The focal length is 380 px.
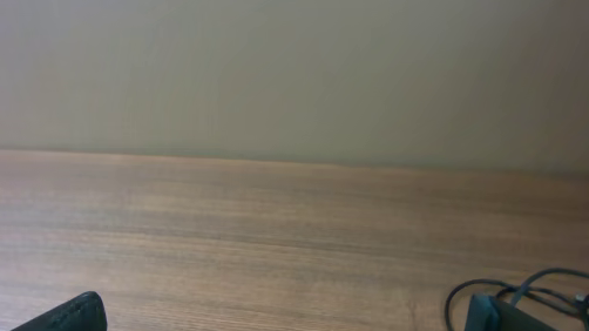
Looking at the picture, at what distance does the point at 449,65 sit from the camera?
0.563 metres

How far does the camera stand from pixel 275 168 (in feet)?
2.034

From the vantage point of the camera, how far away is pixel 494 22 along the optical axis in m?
0.534

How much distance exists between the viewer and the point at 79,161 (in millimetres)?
645

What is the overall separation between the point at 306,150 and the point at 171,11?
30.1 centimetres

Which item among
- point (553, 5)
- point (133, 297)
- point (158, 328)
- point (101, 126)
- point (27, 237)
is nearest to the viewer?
point (158, 328)

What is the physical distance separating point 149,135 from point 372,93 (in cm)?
38.6

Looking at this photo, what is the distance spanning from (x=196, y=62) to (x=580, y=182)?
2.025 ft

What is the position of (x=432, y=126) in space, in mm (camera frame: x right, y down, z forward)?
(218, -62, 604)

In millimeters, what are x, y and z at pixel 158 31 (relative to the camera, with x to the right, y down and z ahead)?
(-209, -207, 587)

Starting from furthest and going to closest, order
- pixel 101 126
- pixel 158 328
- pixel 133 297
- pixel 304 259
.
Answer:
pixel 101 126 > pixel 304 259 > pixel 133 297 > pixel 158 328

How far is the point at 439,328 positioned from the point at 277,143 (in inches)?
15.68

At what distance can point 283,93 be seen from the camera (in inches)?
23.92

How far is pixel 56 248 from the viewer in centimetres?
42.1

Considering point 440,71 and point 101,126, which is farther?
point 101,126

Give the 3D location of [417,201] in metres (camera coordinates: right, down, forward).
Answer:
(0.167, 0.049, 0.520)

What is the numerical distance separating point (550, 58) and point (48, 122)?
82.2 centimetres

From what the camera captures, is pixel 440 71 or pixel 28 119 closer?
pixel 440 71

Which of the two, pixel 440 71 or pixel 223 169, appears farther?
pixel 223 169

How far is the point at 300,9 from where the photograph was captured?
21.79 inches

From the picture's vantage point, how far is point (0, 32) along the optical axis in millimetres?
614

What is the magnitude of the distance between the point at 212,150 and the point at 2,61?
381 millimetres

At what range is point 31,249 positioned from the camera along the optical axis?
0.421 metres
